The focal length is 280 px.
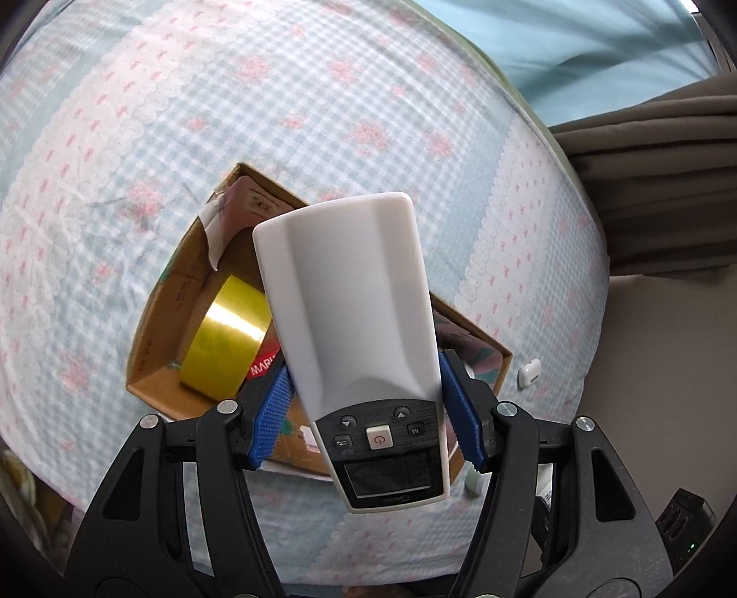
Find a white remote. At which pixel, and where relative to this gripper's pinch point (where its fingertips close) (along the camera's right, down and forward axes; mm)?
[350, 299], offset (-6, -29, -35)

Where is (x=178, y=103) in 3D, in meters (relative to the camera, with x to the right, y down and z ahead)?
(-0.210, -0.200, 0.212)

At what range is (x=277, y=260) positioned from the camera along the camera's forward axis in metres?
0.093

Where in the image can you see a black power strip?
[687,525]

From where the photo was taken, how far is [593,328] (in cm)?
56.1

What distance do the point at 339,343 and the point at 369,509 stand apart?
8.6 centimetres

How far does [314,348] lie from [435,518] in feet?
1.457

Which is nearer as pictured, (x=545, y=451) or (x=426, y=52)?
(x=545, y=451)

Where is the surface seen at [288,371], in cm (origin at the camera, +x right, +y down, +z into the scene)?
(-3.0, 3.3, 10.1)

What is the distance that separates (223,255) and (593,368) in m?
0.848

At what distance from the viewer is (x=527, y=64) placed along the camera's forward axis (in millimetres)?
535

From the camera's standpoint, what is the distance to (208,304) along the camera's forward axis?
8.98 inches

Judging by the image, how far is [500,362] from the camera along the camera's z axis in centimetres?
28.9

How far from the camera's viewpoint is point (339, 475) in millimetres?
99

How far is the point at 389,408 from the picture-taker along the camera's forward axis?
0.100m

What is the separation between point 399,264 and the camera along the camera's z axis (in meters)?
0.098

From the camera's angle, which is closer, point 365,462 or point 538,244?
point 365,462

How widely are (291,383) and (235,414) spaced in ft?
0.107

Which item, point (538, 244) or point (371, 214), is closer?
point (371, 214)
